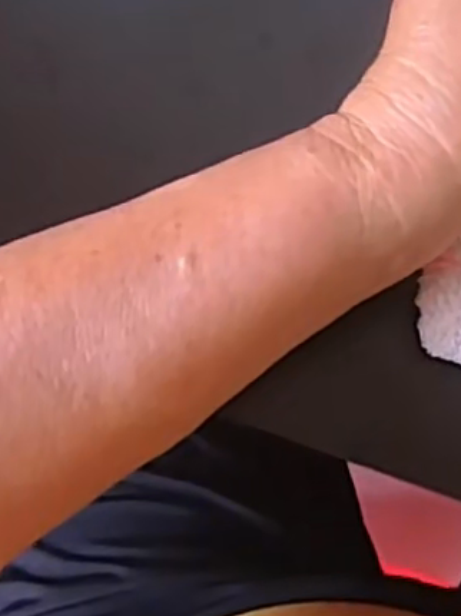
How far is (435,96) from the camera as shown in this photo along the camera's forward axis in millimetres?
209

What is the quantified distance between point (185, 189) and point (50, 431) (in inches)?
2.78

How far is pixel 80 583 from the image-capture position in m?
0.45

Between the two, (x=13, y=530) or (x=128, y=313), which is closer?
(x=128, y=313)

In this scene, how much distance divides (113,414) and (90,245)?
4.4 centimetres

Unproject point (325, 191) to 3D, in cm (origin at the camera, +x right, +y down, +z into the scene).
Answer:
(2.4, -3.0, 21.6)

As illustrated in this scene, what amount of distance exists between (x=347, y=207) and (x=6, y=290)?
0.09 meters

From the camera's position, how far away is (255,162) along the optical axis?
0.745 feet

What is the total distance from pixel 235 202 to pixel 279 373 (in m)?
0.08

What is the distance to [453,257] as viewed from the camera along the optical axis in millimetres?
262

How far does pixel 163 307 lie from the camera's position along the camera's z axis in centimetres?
22.5

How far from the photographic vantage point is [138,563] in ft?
1.47

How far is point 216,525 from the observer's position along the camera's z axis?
472mm

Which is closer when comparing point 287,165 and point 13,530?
point 287,165

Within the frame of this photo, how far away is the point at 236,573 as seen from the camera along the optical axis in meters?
0.47

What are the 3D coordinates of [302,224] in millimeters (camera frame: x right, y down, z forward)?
(18, -21, 217)

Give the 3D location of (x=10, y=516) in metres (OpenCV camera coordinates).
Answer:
(-0.058, 0.054, 0.247)

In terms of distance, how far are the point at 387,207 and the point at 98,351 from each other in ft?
0.27

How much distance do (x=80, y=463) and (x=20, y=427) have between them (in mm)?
20

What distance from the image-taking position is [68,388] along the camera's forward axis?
22.9 cm
